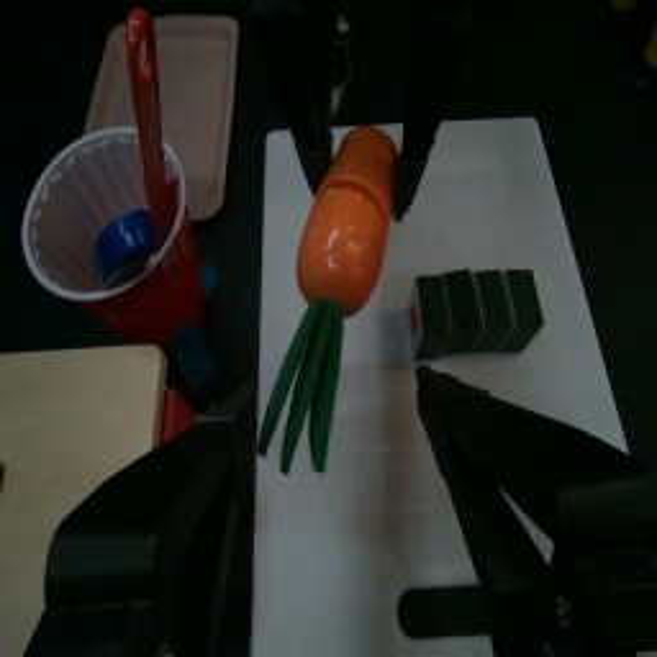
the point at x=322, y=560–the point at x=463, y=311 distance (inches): 6.6
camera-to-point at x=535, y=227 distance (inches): 14.3
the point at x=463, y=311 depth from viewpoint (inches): 11.6
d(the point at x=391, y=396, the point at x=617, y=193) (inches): 10.7
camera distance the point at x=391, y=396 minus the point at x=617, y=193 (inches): -2.7
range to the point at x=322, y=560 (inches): 10.9
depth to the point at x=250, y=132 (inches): 16.0
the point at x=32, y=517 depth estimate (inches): 7.3
